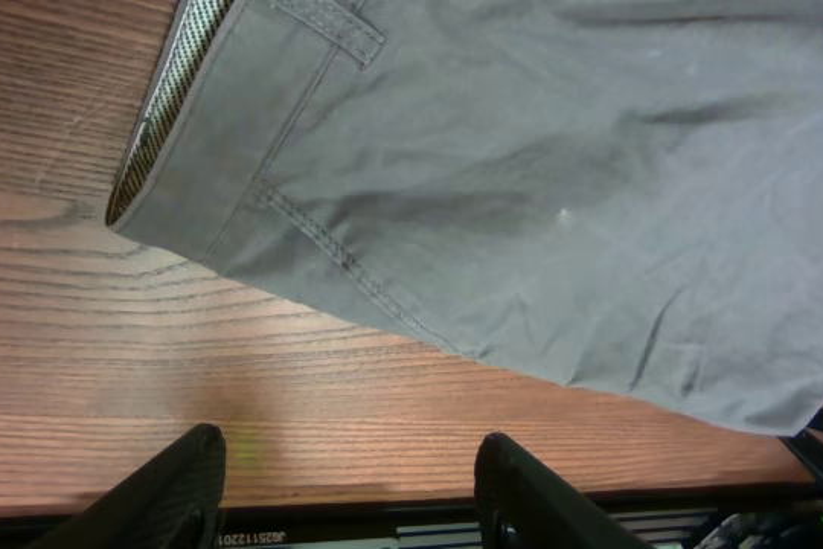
[request] how to center the jaws on the grey cloth located at (523, 177)? left or right, up or down, how much
[reply] 3.0 inches to the right and 0.6 inches up to line up with the grey cloth located at (523, 177).
[request] Approach-axis distance from fingertips to the grey cloth located at (523, 177), please.
[reply] 5.8 inches.
